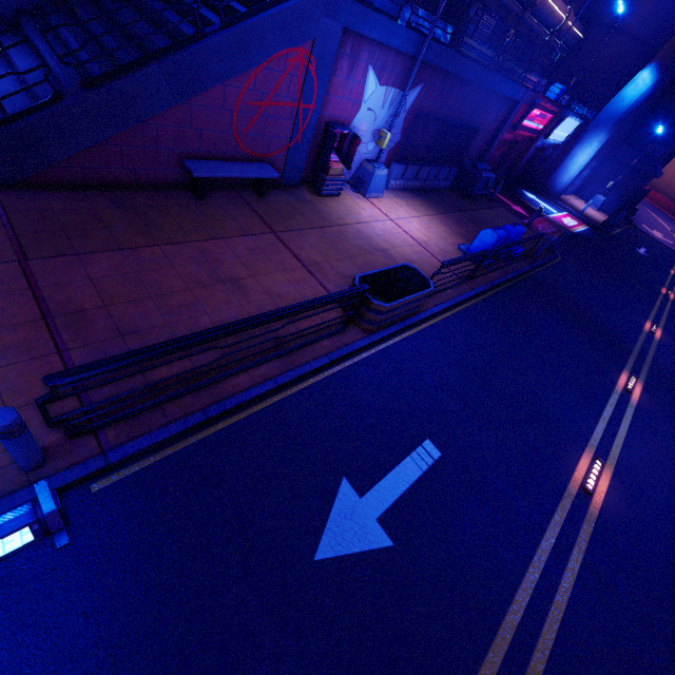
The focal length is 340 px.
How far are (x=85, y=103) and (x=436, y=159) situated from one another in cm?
1371

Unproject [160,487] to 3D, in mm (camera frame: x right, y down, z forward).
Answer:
(-2251, 1915, 4301)

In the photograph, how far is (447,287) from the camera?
32.5 ft

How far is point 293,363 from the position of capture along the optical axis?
6.14 metres

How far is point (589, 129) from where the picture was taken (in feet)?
74.8

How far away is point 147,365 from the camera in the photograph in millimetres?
5125

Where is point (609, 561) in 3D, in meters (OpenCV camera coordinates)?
(4.75, 3.92, 5.90)

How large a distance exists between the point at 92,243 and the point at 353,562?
707cm

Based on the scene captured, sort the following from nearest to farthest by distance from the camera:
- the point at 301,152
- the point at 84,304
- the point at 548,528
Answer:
the point at 84,304 → the point at 548,528 → the point at 301,152

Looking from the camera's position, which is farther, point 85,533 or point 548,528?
point 548,528

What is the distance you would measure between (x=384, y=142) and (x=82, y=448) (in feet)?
38.9

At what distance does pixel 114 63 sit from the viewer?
8055mm

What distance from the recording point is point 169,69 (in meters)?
6.84

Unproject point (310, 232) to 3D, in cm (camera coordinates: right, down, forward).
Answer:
(-75, -293, 944)

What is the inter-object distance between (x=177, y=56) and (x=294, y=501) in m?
8.62

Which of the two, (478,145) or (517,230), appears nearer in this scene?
(517,230)

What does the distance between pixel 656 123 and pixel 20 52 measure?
36852 mm

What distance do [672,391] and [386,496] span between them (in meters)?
11.8

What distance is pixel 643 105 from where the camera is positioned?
23.6 metres

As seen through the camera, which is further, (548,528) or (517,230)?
(517,230)

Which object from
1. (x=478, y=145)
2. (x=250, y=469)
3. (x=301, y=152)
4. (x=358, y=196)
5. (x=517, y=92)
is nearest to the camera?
(x=250, y=469)

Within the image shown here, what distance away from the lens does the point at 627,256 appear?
70.8 feet

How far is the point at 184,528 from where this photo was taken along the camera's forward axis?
4.10m
